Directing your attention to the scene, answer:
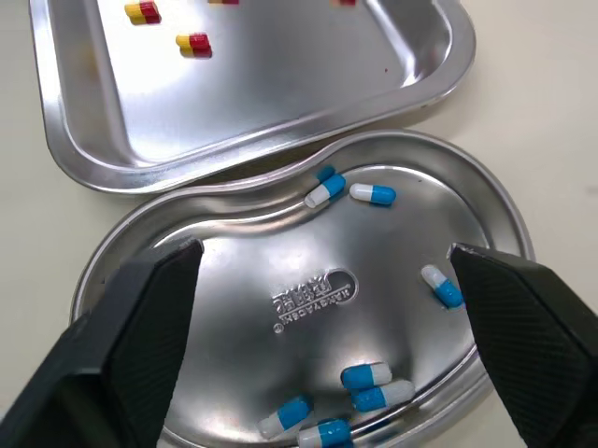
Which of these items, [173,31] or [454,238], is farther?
[173,31]

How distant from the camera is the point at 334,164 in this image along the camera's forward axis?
0.16 m

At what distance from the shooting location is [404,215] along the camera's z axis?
0.17m

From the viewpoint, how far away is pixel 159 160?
18.7 centimetres

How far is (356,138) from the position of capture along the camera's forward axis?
0.514 feet

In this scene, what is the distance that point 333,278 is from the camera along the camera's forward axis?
15.9 cm

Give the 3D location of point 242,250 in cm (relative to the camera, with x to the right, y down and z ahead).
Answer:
(-2.5, 1.1, 16.4)

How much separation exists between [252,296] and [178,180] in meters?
0.06

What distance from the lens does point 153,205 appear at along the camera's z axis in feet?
0.48

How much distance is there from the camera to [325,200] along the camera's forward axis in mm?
168

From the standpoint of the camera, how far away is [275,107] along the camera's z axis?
0.657 feet

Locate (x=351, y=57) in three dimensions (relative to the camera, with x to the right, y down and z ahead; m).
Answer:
(0.031, -0.100, 0.214)

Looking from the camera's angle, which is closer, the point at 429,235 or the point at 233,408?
the point at 233,408

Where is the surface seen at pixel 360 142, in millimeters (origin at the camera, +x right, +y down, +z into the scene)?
(27, -37, 158)

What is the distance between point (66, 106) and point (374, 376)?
183 mm

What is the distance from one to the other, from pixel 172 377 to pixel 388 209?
121mm

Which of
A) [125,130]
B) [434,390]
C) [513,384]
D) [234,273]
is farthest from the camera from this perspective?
[125,130]

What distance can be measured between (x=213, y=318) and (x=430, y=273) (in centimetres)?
9.3

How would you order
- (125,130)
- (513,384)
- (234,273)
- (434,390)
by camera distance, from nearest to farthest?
(513,384)
(434,390)
(234,273)
(125,130)

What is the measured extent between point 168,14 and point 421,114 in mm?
170

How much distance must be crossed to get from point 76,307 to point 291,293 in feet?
0.27

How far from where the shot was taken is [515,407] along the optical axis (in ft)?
0.24

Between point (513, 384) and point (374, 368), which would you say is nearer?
point (513, 384)
